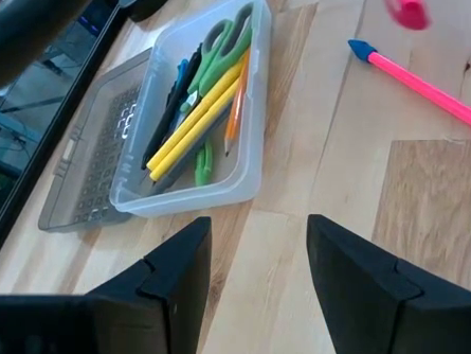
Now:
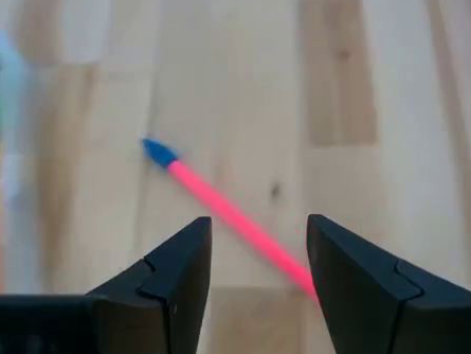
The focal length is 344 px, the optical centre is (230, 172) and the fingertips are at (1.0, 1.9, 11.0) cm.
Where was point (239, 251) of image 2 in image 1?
[427, 114]
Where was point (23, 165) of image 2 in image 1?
[262, 58]
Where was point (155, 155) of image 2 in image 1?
[357, 51]
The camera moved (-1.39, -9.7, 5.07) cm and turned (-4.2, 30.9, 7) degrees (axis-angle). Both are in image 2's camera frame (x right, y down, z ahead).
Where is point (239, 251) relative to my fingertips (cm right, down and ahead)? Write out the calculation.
In image 1: (427, 114)
Lens distortion: small
Without the rotation = (427, 114) rotated by (4.2, -30.9, -7) degrees = (216, 86)
Parallax in y = 86 - 251 = -165 px
Pixels from centre = 86 - 172 = -86 px
Depth = (focal length * move down - pixels from centre * move ahead) / parallax = (344 * (-9.7) - (-86) * 5.07) / (-165) = (-3336.8 - (-436.02)) / (-165) = -2900.78 / (-165) = 17.6 cm
Right of the camera = (x - centre x) * depth / focal length = (239 - 230) * 17.6 / 344 = 0.5 cm
Down from the camera = (y - centre y) * depth / focal length = (251 - 172) * 17.6 / 344 = 4.0 cm
Offset = (right, down, depth) - fingertips = (0.5, 4.0, 17.6) - (1.0, 1.9, 11.0) = (-0.5, 2.1, 6.6) cm
Is that point where the fingertips would close? no
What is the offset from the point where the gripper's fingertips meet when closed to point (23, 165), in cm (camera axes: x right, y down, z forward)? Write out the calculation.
In image 1: (262, 58)
Lens distortion: small
Without the rotation = (262, 58) rotated by (4.2, -30.9, -7) degrees = (44, 22)
Parallax in y = 22 - 165 = -143 px
Pixels from centre = 22 - 172 = -150 px
Depth = (focal length * move down - pixels from centre * move ahead) / parallax = (344 * (-9.7) - (-150) * 5.07) / (-143) = (-3336.8 - (-760.5)) / (-143) = -2576.3 / (-143) = 18.0 cm
Right of the camera = (x - centre x) * depth / focal length = (23 - 230) * 18.0 / 344 = -10.8 cm
Down from the camera = (y - centre y) * depth / focal length = (165 - 172) * 18.0 / 344 = -0.4 cm
Offset = (right, down, depth) - fingertips = (-10.8, -0.4, 18.0) - (1.0, 1.9, 11.0) = (-11.8, -2.3, 7.0) cm
Is that point where the fingertips would close? no
